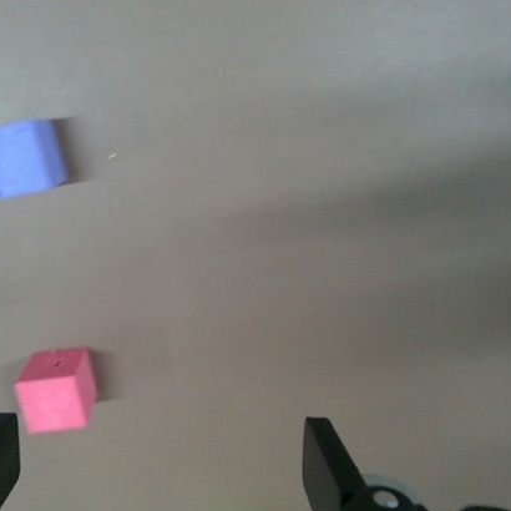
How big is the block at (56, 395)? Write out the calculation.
Actual size ~ 8.3 cm
Endpoints: (50, 350), (61, 429)
Size in the image = sqrt((61 - 50)**2 + (429 - 350)**2) = 80 px
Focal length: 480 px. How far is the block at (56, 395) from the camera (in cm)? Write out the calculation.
Depth = focal length * actual size / size in the image = 480 * 8.3 / 80 = 49.8 cm
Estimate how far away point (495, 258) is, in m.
0.497
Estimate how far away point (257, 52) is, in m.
0.434
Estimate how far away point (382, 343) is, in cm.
52.6
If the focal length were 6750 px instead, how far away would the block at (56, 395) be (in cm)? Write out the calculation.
Depth = focal length * actual size / size in the image = 6750 * 8.3 / 80 = 700.3 cm
